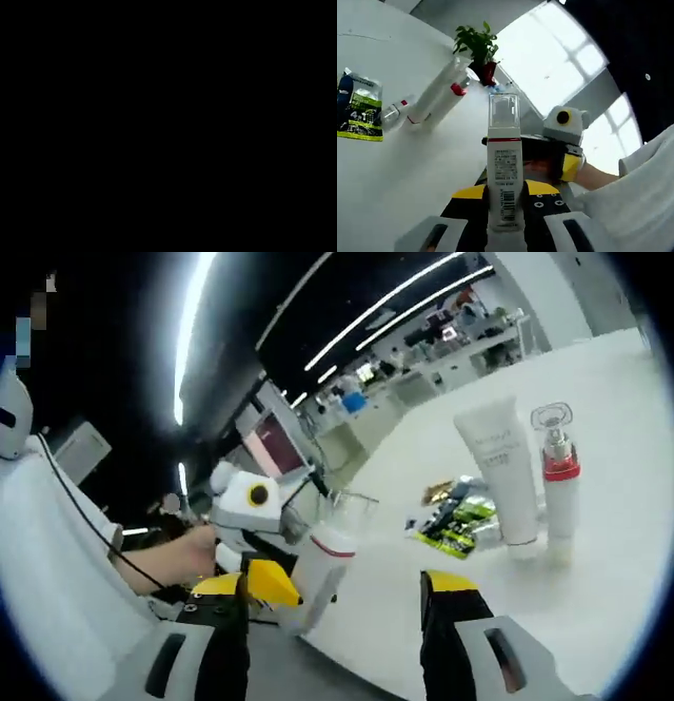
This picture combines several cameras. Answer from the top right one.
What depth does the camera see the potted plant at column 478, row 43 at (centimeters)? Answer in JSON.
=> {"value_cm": 81.9}
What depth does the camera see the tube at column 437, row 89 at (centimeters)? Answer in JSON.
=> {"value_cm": 20.1}
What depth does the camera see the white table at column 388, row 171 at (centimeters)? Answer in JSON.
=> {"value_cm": 15.3}
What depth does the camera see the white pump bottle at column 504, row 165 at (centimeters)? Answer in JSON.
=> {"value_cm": 11.1}
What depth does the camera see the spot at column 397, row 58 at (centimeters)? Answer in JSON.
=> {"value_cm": 31.7}
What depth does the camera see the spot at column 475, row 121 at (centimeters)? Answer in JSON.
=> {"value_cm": 54.3}
